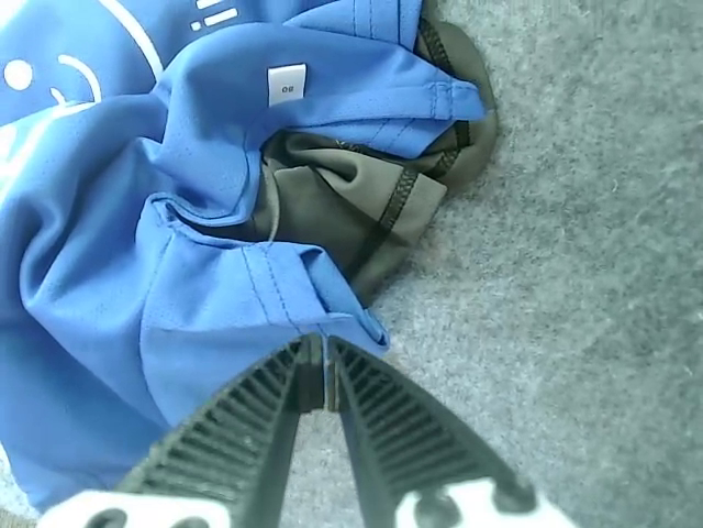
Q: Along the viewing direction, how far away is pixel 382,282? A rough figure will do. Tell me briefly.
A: About 0.22 meters.
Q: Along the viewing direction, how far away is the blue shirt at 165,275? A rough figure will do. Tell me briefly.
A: About 0.16 meters.
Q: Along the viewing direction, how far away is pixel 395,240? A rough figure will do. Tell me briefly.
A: About 0.20 meters.
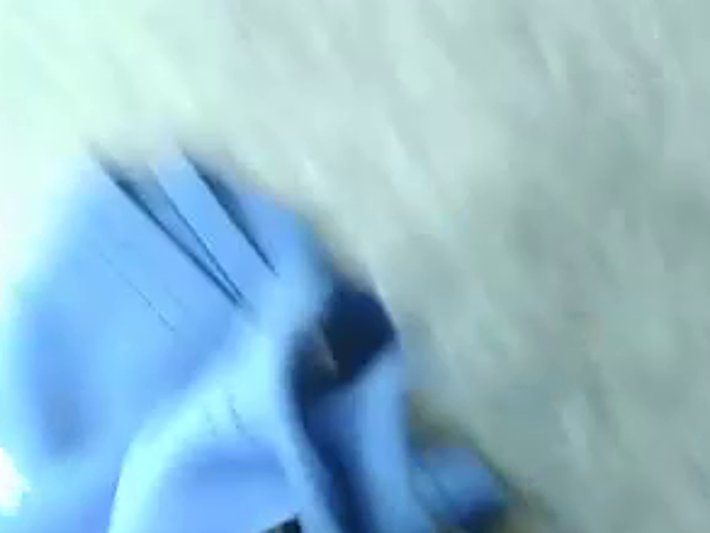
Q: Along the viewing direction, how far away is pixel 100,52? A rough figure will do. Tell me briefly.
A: About 0.33 meters.
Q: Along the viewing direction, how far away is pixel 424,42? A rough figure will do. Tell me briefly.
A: About 0.30 meters.
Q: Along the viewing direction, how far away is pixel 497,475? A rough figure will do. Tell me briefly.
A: About 0.27 meters.
